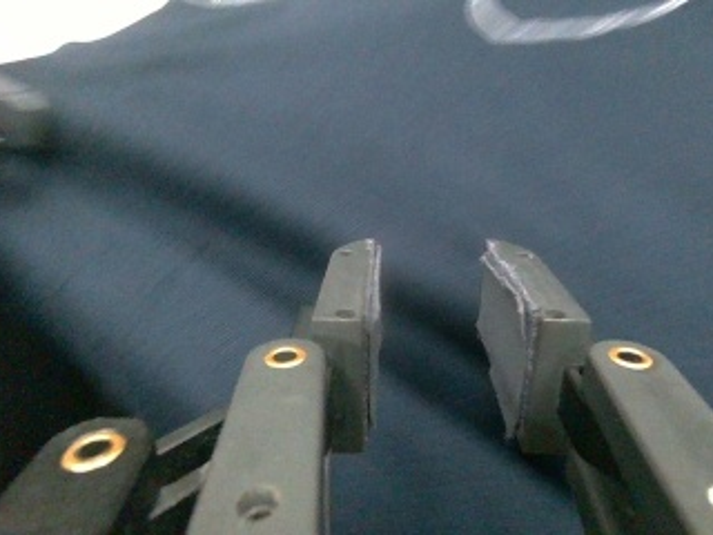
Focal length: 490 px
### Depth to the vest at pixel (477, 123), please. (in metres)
0.237 meters.

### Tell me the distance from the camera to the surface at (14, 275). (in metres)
0.196 meters.

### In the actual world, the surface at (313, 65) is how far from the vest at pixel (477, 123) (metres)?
0.116 meters.

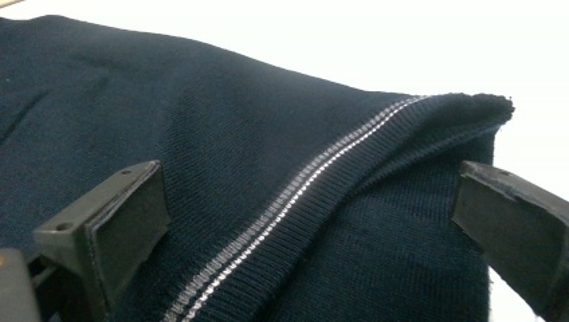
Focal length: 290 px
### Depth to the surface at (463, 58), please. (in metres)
0.219 meters.

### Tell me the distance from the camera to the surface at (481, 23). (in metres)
0.254 meters.

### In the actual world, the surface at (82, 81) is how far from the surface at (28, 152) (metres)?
0.070 meters.

